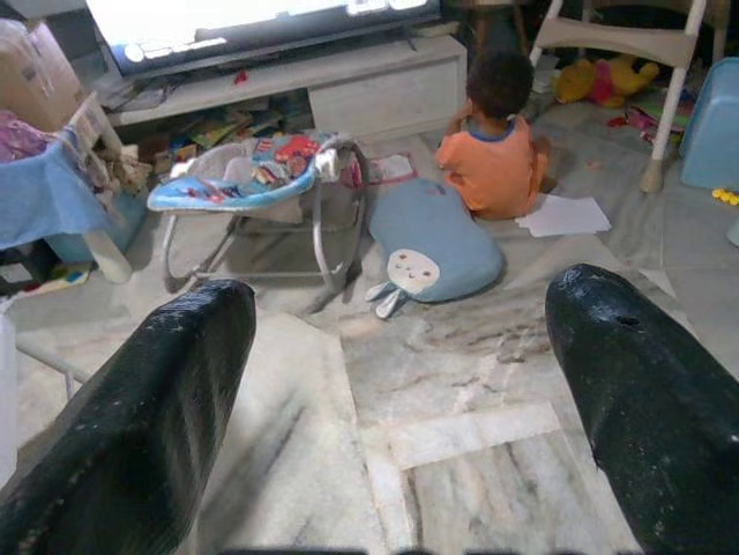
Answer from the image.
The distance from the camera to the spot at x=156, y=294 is 132.0 centimeters.
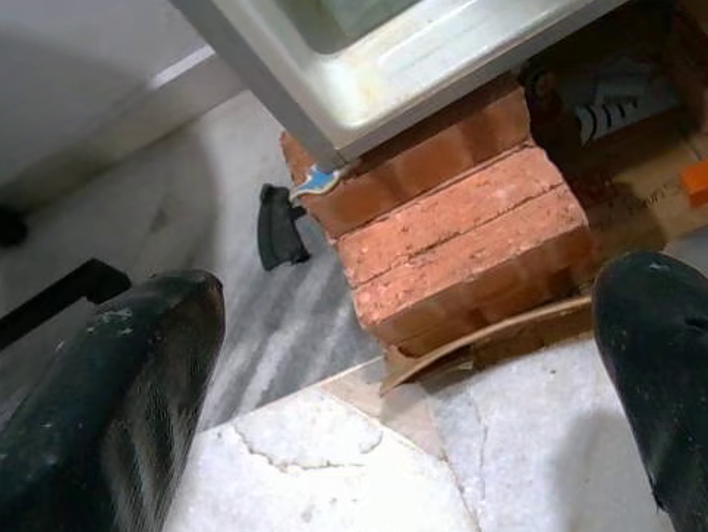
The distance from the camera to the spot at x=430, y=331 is 54.9 centimeters.
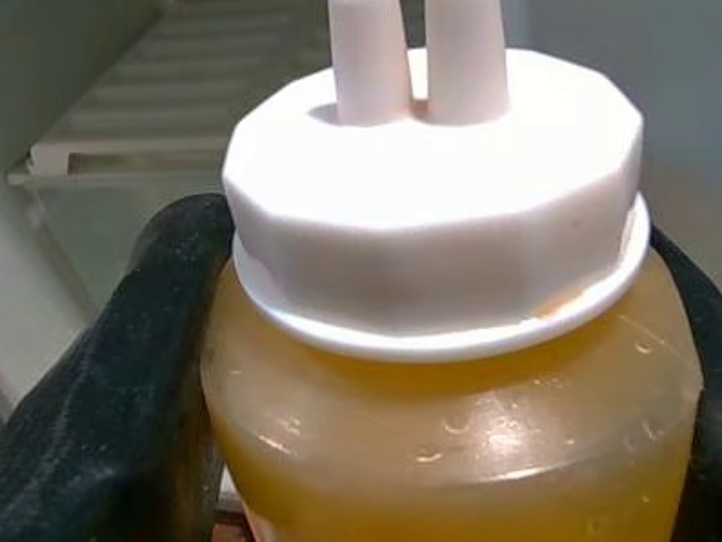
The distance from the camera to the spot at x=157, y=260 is 7.1 centimeters.
